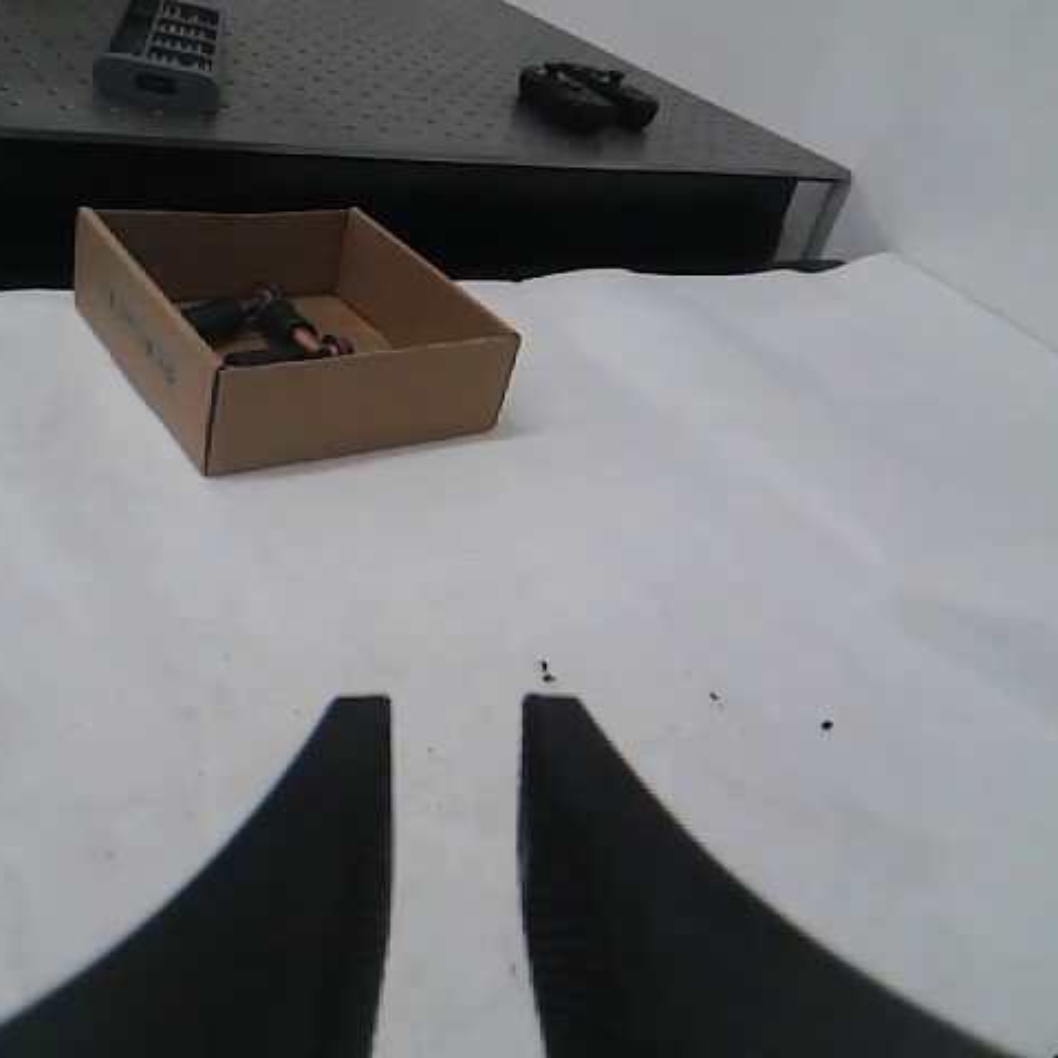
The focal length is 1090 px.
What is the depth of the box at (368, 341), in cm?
48.1
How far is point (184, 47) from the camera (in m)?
0.653
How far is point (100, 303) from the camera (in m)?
0.488
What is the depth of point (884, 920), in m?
0.314
